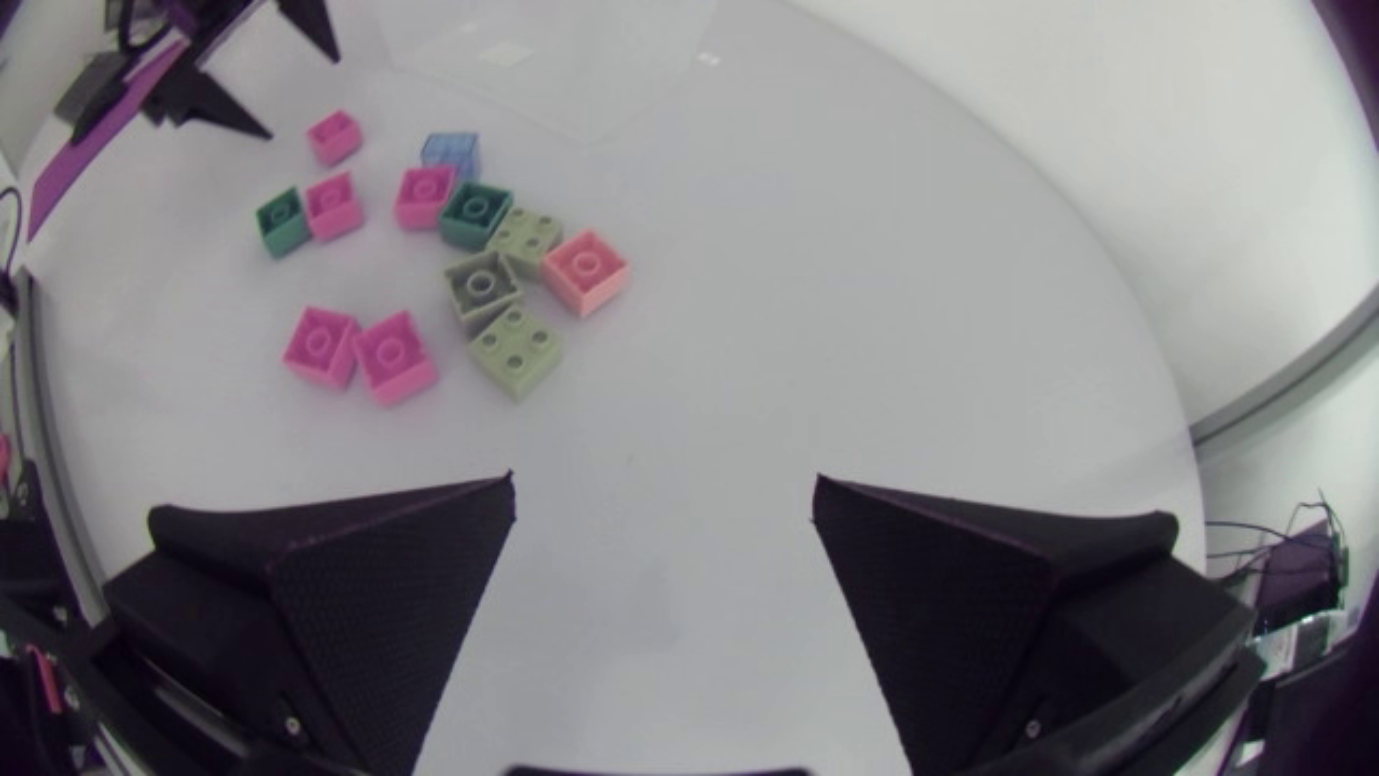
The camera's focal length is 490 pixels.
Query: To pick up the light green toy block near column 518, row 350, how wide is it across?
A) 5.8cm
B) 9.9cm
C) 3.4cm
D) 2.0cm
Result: C)
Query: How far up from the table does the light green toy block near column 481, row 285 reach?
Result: 2.1cm
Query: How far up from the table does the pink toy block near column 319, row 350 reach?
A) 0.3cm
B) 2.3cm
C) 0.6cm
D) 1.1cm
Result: B)
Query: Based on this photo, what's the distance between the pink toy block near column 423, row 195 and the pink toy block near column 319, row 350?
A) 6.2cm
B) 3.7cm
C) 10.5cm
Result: C)
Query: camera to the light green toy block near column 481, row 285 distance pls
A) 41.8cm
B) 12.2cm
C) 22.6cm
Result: C)
